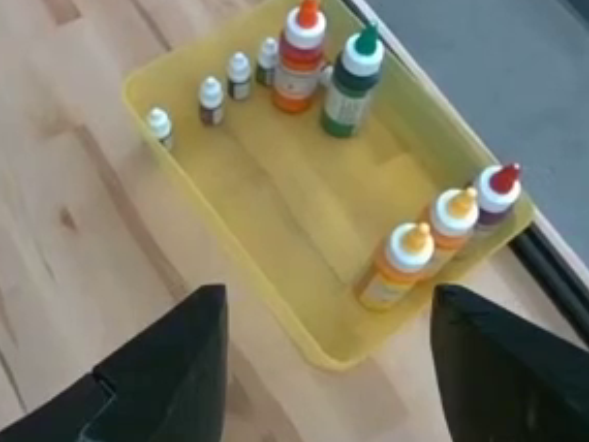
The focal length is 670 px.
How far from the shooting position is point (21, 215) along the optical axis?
492 mm

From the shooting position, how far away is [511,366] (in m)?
0.086

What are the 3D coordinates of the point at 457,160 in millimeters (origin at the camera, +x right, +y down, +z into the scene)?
(127, -48, 528)

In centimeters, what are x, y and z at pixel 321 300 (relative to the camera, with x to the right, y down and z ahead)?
(1.9, 5.7, 49.2)

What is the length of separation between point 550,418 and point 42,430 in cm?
5.4

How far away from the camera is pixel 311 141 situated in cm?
54.3

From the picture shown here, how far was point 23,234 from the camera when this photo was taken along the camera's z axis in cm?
48.6

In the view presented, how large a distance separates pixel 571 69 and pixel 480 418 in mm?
1797

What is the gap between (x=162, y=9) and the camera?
1.902 ft

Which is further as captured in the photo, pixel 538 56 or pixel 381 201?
pixel 538 56

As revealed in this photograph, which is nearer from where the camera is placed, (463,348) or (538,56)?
(463,348)

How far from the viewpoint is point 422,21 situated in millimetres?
1721

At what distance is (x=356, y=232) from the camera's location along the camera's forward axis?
0.516 m

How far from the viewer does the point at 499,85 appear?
65.42 inches

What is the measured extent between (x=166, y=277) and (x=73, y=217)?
0.084 m

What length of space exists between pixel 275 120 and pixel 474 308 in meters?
0.459

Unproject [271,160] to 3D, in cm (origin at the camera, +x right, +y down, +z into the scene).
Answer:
(-1.8, -4.9, 53.2)

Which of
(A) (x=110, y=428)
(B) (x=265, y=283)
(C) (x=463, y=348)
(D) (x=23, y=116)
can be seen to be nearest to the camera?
(A) (x=110, y=428)

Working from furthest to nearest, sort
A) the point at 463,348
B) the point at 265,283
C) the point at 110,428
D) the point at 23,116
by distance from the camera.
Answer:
the point at 23,116 > the point at 265,283 > the point at 463,348 > the point at 110,428

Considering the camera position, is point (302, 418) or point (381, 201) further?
point (381, 201)

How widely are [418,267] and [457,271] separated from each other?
80mm

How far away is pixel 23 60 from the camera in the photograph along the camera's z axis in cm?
54.5

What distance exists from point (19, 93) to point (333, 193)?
264 mm
